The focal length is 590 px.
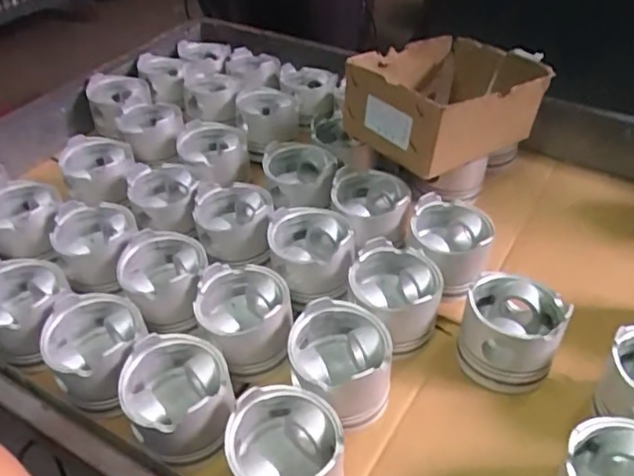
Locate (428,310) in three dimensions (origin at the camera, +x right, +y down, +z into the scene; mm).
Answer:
(106, 69, 566)

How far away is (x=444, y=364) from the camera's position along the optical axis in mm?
612

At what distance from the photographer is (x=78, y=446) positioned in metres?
0.456

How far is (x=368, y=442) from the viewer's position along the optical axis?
1.764ft

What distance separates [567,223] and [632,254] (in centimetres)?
8.8

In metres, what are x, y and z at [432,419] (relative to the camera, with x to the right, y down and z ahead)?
(0.109, 0.171, 0.560)

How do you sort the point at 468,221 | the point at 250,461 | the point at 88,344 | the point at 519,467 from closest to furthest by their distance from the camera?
the point at 250,461 < the point at 519,467 < the point at 88,344 < the point at 468,221

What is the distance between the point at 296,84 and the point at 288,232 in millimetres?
421

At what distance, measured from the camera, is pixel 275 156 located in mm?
784

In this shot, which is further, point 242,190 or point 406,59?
point 406,59

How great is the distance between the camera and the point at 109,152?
0.816 meters

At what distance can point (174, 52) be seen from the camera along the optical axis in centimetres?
114.2

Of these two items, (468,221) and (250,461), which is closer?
(250,461)

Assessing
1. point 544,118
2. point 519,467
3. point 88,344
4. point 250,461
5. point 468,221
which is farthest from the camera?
point 544,118

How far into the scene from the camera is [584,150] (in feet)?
2.818

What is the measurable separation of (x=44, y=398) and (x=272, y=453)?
7.67 inches

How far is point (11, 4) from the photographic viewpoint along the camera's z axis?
7.299 ft

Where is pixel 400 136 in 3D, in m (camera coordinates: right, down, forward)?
(0.099, -0.120, 0.706)

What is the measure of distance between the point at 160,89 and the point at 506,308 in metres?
0.690

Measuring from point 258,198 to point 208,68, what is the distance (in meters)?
0.421

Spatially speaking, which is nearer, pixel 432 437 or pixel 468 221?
pixel 432 437

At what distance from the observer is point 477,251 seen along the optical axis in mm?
629
